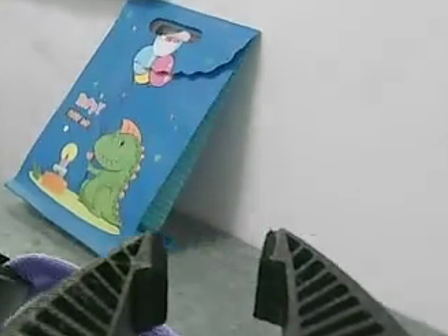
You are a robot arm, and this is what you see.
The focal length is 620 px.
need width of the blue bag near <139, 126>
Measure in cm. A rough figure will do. 25 cm
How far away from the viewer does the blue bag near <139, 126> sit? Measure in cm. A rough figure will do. 59 cm
